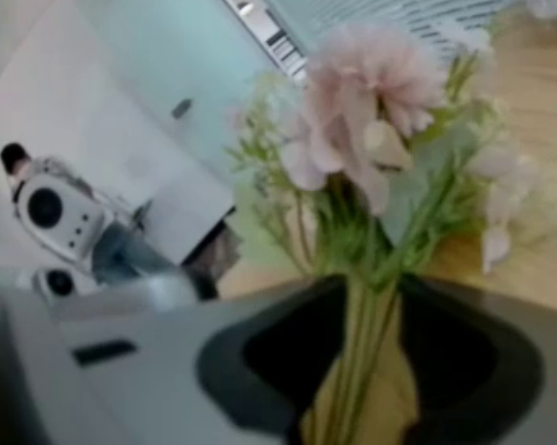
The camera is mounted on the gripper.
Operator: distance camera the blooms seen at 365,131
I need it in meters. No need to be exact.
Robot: 0.09 meters, roughly.
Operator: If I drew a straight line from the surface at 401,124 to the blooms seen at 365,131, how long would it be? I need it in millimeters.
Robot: Straight line: 16 millimeters.
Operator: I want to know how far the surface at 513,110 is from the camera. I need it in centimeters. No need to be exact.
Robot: About 11 centimeters.
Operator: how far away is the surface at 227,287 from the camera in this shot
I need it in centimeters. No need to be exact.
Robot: Estimated at 26 centimeters.
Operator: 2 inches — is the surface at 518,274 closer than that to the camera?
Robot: No
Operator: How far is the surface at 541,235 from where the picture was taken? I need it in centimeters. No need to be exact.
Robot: Around 7 centimeters.
